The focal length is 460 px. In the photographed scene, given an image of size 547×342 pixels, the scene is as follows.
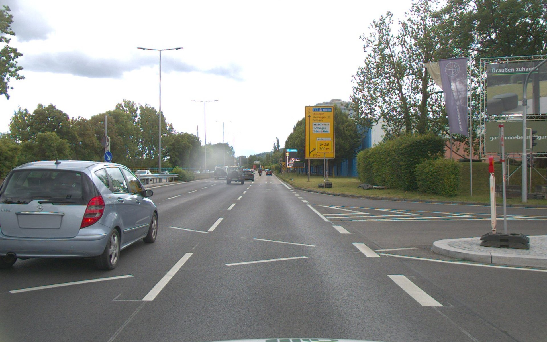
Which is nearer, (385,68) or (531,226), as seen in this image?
(531,226)

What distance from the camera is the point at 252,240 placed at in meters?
10.2

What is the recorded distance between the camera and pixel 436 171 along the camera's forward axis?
80.7 ft

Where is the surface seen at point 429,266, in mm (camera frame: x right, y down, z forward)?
(2561, 1584, 7768)

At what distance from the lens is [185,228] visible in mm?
12057

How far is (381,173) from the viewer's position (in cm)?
3431

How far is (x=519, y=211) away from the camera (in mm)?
17703

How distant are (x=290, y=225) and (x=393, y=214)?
4.96m

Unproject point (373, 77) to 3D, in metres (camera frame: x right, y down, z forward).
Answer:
(8.59, -7.77, 41.32)

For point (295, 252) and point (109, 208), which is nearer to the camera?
point (109, 208)

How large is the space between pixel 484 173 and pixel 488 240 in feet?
71.1

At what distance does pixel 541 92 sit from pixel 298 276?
21193 mm

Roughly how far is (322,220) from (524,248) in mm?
6617

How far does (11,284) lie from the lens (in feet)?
20.1

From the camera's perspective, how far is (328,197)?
25.6 m

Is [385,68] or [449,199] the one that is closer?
[449,199]

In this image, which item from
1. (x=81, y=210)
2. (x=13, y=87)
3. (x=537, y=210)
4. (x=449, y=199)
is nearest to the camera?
(x=81, y=210)

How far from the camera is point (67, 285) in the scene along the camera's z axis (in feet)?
20.1

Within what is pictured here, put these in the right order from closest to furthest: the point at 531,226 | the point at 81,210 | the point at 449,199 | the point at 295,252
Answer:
the point at 81,210 < the point at 295,252 < the point at 531,226 < the point at 449,199

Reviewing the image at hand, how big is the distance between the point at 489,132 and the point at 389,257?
17.8 m

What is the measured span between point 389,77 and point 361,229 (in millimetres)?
28758

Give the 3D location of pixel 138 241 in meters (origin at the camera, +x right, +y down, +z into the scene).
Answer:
(-2.52, 1.26, 8.32)

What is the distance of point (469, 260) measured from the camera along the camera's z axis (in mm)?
8161
